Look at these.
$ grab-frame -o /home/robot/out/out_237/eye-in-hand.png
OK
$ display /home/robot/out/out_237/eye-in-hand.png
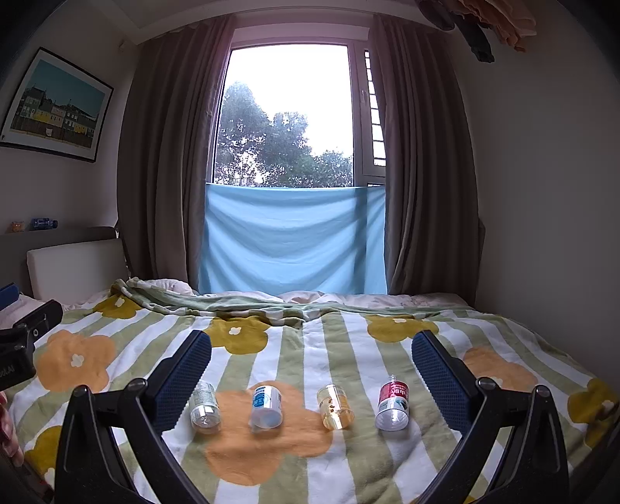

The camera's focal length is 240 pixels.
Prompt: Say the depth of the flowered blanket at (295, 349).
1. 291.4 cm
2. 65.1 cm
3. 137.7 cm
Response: 2

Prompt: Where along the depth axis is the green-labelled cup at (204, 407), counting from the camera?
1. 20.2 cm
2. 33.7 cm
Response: 2

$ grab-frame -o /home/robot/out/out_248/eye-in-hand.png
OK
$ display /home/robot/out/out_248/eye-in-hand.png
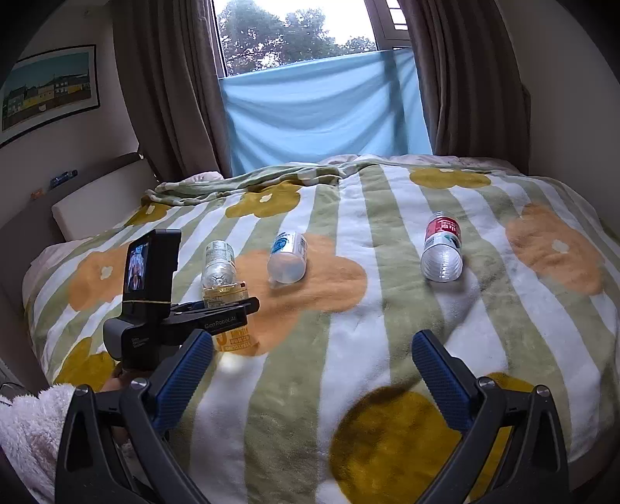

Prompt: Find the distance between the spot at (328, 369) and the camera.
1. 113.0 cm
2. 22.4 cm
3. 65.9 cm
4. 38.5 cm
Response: 2

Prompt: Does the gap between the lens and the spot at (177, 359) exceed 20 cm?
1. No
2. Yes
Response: 1

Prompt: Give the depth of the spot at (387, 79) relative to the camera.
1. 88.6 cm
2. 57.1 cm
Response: 1

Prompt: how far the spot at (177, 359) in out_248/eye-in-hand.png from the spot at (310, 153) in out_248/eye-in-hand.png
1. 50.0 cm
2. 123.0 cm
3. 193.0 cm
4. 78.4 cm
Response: 2

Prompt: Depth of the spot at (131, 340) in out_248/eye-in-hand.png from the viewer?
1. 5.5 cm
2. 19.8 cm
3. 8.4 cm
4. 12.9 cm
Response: 4

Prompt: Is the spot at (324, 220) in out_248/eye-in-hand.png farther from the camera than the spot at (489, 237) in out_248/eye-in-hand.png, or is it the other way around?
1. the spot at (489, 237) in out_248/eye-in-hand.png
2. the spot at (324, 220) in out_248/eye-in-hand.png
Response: 2

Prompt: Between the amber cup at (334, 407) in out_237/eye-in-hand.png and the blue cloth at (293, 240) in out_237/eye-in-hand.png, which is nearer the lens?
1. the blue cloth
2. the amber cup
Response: 2

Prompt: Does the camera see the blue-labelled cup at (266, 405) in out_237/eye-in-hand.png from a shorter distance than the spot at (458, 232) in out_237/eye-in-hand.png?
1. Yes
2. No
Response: 1

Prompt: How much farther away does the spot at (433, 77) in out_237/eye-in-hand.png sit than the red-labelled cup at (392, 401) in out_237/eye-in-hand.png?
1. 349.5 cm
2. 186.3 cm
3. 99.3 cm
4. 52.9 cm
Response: 4

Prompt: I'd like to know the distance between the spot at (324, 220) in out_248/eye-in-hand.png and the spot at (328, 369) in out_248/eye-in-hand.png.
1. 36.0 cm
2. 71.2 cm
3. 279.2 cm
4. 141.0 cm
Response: 1

